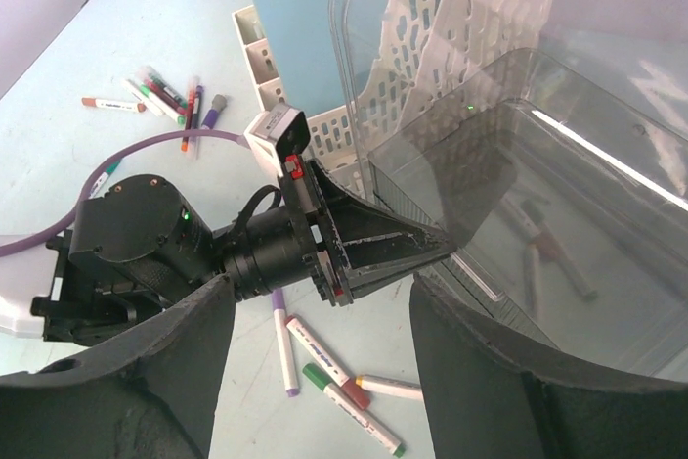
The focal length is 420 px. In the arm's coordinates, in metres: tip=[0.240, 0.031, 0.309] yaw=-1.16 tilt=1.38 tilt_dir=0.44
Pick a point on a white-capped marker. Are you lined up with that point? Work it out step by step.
White-capped marker: at (390, 387)
Where the gripper would land if lowered vertically: (382, 393)
Offset right in the image ≈ 0.008 m
Offset up in the image ≈ 0.005 m
Image right, in the arm's axes = (cos(yaw), sin(yaw)) = (cos(-1.16), sin(-1.16)) = (0.399, -0.917)
Image up, in the arm's axes = (-sin(yaw), cos(yaw)) = (0.917, 0.399)
Move = offset right × image right + offset up × image up = 0.008 × (0.399, -0.917) + 0.005 × (0.917, 0.399) = (0.008, -0.005) m
New position = tip + move = (0.240, 0.031) + (0.008, -0.005) = (0.248, 0.026) m
Length of the move = √(0.008² + (-0.005)²) = 0.009 m
Lined up (within 0.02 m)? 0.009 < 0.02, so yes
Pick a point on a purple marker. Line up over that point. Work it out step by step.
Purple marker: at (278, 308)
Where the gripper would land if lowered vertically: (382, 393)
Offset right in the image ≈ -0.108 m
Offset up in the image ≈ 0.092 m
Image right, in the arm's axes = (cos(yaw), sin(yaw)) = (cos(-1.16), sin(-1.16)) = (0.399, -0.917)
Image up, in the arm's axes = (-sin(yaw), cos(yaw)) = (0.917, 0.399)
Move = offset right × image right + offset up × image up = -0.108 × (0.399, -0.917) + 0.092 × (0.917, 0.399) = (0.041, 0.136) m
New position = tip + move = (0.240, 0.031) + (0.041, 0.136) = (0.281, 0.167) m
Length of the move = √(0.041² + 0.136²) = 0.142 m
Lined up before moving (within 0.02 m)? 0.142 ≥ 0.02, so no
